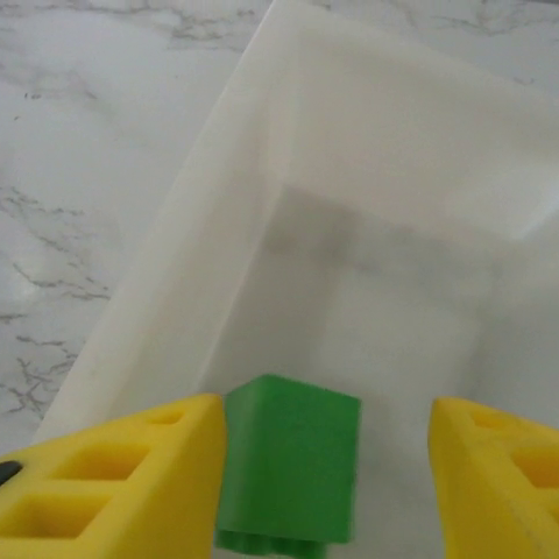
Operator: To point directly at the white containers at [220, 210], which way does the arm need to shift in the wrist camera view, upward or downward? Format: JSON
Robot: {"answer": "up"}
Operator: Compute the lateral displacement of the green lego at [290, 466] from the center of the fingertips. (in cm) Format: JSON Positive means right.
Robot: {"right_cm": -0.9}
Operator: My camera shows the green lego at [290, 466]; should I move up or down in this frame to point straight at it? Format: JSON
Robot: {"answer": "down"}
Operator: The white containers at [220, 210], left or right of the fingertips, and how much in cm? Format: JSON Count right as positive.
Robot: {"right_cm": -2.6}
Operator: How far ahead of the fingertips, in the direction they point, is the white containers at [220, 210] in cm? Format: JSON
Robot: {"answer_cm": 3.3}
